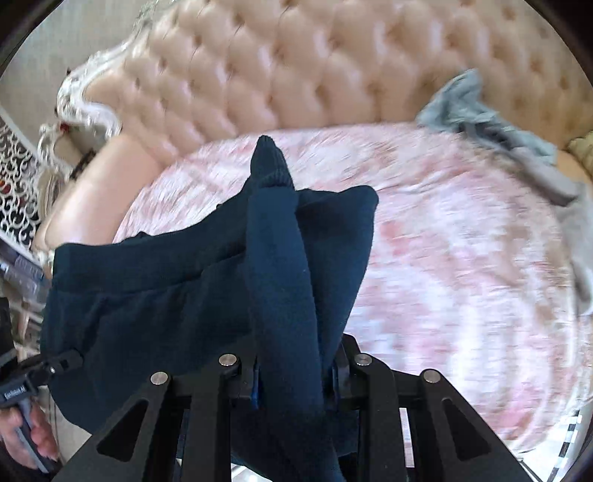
Of the two, the point at <346, 368> and the point at <197, 137>, the farther is the point at <197, 137>.
The scene depth at the point at <215, 393> is 58 millimeters.
The depth of the point at <289, 263> is 97 millimeters.
